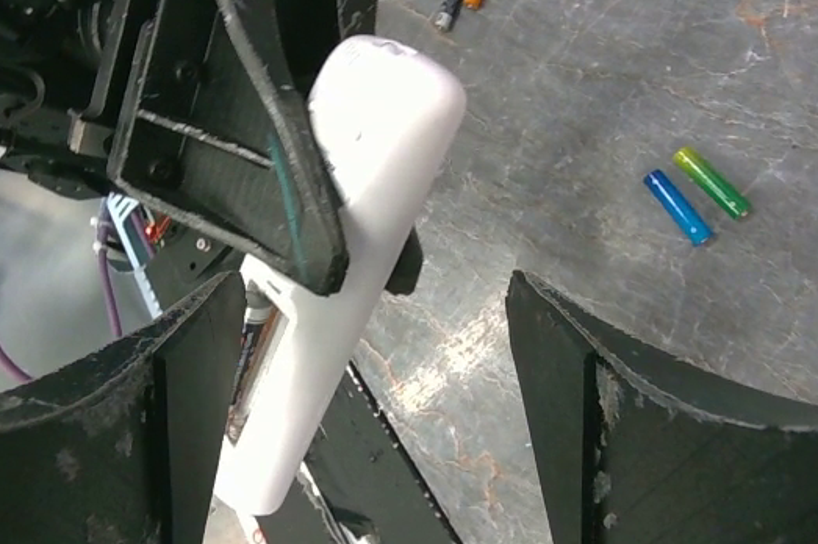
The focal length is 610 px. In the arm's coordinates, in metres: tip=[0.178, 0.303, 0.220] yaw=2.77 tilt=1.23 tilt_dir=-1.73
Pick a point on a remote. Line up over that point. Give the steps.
Remote: at (371, 180)
Where the gripper would land: (372, 285)
Gap right in the image ≈ 0.004 m
Gap up in the image ≈ 0.024 m
Image right, in the arm's axes = (cos(yaw), sin(yaw)) = (cos(2.77), sin(2.77)) = (-0.932, 0.363)
Image up, in the arm's axes = (-sin(yaw), cos(yaw)) = (-0.363, -0.932)
Move = gap right × image right + gap up × image up = 0.004 × (-0.932, 0.363) + 0.024 × (-0.363, -0.932) = (-0.012, -0.021) m
Target = tip + move = (0.178, 0.303) + (-0.012, -0.021) = (0.166, 0.282) m
Length of the move = √((-0.012)² + (-0.021)²) = 0.024 m
Lined up before moving (within 0.02 m)? 0.024 ≥ 0.02, so no
